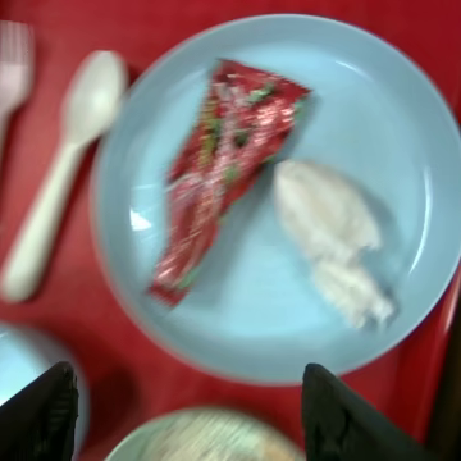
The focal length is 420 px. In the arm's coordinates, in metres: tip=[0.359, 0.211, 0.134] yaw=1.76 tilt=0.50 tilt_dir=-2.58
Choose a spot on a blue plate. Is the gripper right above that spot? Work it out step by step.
Blue plate: pixel (281, 319)
Going straight down, the gripper lands at: (238, 302)
Error right in the image ≈ 0.024 m
Error up in the image ≈ -0.009 m
Image right, in the arm's axes = (cos(yaw), sin(yaw)) = (cos(1.76), sin(1.76)) = (-0.188, 0.982)
Image up, in the arm's axes = (-sin(yaw), cos(yaw)) = (-0.982, -0.188)
Move = error right × image right + error up × image up = 0.024 × (-0.188, 0.982) + (-0.009) × (-0.982, -0.188) = (0.004, 0.025) m
New position = tip + move = (0.359, 0.211) + (0.004, 0.025) = (0.363, 0.236) m
Length of the move = √(0.004² + 0.025²) = 0.025 m
Lined up (within 0.02 m)? 0.025 ≥ 0.02, so no
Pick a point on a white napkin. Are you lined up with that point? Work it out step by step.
White napkin: pixel (333, 243)
Going straight down, the gripper lands at: (238, 302)
Error right in the image ≈ 0.047 m
Error up in the image ≈ 0.033 m
Image right, in the arm's axes = (cos(yaw), sin(yaw)) = (cos(1.76), sin(1.76)) = (-0.188, 0.982)
Image up, in the arm's axes = (-sin(yaw), cos(yaw)) = (-0.982, -0.188)
Move = error right × image right + error up × image up = 0.047 × (-0.188, 0.982) + 0.033 × (-0.982, -0.188) = (-0.041, 0.040) m
New position = tip + move = (0.359, 0.211) + (-0.041, 0.040) = (0.318, 0.251) m
Length of the move = √((-0.041)² + 0.040²) = 0.057 m
Lined up (within 0.02 m)? 0.057 ≥ 0.02, so no
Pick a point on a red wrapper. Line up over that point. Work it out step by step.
Red wrapper: pixel (223, 167)
Going straight down, the gripper lands at: (238, 302)
Error right in the image ≈ -0.006 m
Error up in the image ≈ 0.073 m
Image right, in the arm's axes = (cos(yaw), sin(yaw)) = (cos(1.76), sin(1.76)) = (-0.188, 0.982)
Image up, in the arm's axes = (-sin(yaw), cos(yaw)) = (-0.982, -0.188)
Move = error right × image right + error up × image up = -0.006 × (-0.188, 0.982) + 0.073 × (-0.982, -0.188) = (-0.071, -0.020) m
New position = tip + move = (0.359, 0.211) + (-0.071, -0.020) = (0.288, 0.191) m
Length of the move = √((-0.071)² + (-0.020)²) = 0.074 m
Lined up already (within 0.02 m)? 0.074 ≥ 0.02, so no
